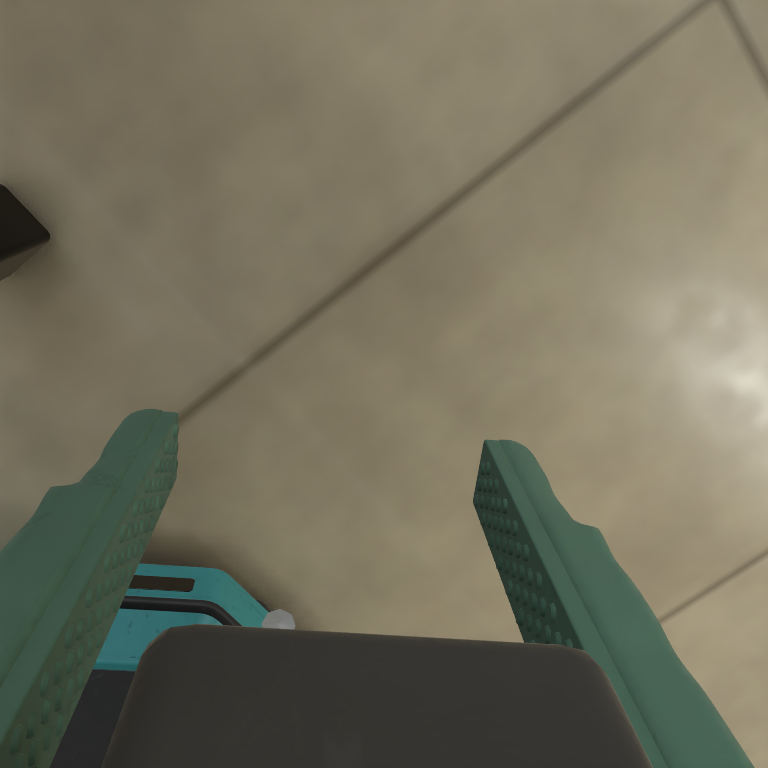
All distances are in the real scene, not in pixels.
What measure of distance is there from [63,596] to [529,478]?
0.296 ft

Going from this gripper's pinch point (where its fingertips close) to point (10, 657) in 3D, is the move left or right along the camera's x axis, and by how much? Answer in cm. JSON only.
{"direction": "left", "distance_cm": 3.2}

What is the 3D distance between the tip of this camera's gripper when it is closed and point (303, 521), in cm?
71.5

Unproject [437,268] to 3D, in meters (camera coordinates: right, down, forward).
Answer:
(0.057, -0.123, 0.768)

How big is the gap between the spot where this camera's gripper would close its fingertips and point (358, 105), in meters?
0.613

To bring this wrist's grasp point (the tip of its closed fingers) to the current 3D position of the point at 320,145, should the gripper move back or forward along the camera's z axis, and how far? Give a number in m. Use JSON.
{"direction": "forward", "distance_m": 0.550}

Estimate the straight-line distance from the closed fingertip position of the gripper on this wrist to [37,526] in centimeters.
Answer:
7.0

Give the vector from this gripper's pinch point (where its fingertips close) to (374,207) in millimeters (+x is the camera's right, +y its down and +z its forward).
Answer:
(2, -198, 575)

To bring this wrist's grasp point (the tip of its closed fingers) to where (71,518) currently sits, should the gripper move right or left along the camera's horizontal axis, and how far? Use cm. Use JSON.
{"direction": "left", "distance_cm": 3.7}

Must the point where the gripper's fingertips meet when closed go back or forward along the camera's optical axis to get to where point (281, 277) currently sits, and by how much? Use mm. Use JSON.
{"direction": "forward", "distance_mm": 593}

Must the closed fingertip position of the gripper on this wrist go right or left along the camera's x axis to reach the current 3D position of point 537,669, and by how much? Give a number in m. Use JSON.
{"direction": "right", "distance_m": 0.022}

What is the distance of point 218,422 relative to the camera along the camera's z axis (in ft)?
2.662

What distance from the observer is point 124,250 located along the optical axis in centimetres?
74.0

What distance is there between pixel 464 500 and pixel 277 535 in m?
0.228

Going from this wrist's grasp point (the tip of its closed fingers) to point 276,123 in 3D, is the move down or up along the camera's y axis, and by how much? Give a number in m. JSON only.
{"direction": "up", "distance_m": 0.272}

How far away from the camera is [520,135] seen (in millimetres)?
727

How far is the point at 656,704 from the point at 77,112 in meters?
0.748

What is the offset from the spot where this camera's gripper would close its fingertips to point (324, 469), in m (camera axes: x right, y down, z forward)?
(-0.057, 0.082, 0.673)

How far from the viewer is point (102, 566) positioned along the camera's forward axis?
0.108m

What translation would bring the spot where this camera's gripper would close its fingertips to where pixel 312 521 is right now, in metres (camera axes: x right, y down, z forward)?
(-0.073, 0.147, 0.695)
